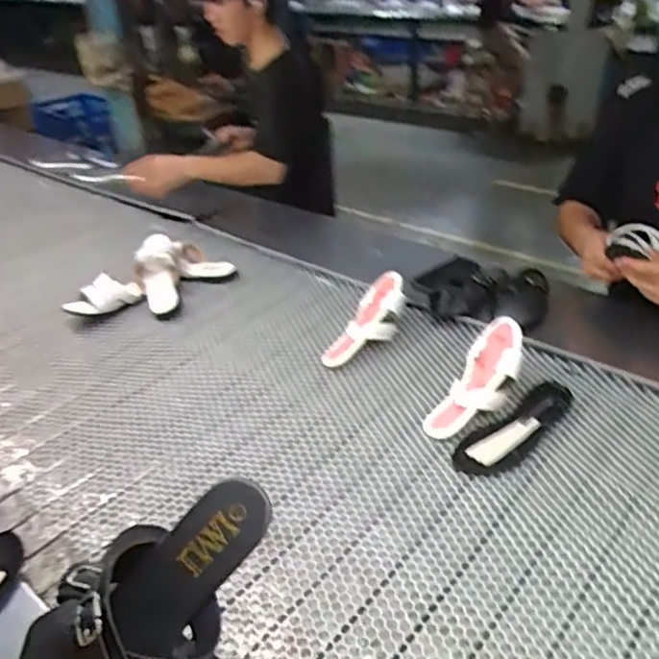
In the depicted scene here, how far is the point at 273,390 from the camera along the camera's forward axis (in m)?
1.10

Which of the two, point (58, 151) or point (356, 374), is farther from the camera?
point (58, 151)

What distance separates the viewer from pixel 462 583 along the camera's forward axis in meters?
0.77

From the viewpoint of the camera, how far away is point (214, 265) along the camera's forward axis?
4.871ft

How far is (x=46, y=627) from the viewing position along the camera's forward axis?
0.44 meters

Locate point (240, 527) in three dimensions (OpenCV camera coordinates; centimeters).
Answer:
(-6.8, 15.2, 47.2)

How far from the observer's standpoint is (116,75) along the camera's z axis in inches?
78.76

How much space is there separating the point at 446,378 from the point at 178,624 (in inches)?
28.67

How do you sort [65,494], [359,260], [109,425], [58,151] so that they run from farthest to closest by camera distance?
[58,151], [359,260], [109,425], [65,494]

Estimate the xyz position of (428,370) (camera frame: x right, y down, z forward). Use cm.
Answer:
(18.3, 7.5, 113.0)

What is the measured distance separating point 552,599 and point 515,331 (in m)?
0.44

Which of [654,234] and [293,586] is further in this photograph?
[654,234]

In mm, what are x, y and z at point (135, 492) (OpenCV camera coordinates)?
(-292, 245, 926)

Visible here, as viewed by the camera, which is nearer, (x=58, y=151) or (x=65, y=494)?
(x=65, y=494)

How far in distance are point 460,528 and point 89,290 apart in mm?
954

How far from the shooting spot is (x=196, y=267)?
148.5 centimetres

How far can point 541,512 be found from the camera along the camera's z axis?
857 millimetres

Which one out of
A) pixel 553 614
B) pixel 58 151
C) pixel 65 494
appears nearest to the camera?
pixel 553 614

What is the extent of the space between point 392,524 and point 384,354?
14.84 inches

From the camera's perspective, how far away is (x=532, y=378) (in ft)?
3.46

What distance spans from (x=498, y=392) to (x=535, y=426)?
0.08 meters

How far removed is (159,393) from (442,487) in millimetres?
533

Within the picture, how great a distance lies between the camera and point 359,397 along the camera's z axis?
108.8 centimetres
